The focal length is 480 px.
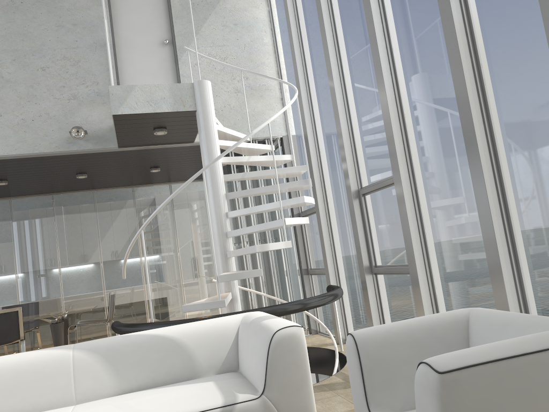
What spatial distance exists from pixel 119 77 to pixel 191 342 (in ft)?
13.7

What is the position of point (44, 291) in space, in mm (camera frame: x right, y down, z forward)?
(-3839, 1420, 7946)

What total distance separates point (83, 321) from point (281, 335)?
536 centimetres

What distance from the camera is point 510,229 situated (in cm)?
289

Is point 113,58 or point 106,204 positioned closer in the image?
point 113,58

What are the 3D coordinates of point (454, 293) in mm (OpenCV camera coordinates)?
(1319, 637, 3477)

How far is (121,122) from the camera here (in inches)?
195

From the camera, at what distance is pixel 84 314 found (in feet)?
26.4

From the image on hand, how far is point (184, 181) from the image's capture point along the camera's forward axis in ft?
28.9

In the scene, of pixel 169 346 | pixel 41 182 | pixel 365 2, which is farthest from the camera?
pixel 41 182

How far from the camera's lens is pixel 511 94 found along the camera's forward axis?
278cm

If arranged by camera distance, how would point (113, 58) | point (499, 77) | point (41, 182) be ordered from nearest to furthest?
point (499, 77)
point (113, 58)
point (41, 182)

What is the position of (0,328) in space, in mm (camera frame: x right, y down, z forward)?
(-3337, 1487, 5797)

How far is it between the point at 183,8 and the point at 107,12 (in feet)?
3.22

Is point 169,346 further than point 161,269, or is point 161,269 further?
point 161,269

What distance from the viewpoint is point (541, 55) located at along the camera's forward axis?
2552 millimetres

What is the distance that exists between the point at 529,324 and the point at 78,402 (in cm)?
253

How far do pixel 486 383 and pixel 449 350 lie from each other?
0.69 metres

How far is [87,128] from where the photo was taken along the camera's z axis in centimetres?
584

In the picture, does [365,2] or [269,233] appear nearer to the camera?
[365,2]

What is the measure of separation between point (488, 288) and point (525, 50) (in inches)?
58.7

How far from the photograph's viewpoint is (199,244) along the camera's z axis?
28.7 feet

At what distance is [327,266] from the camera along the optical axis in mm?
5481
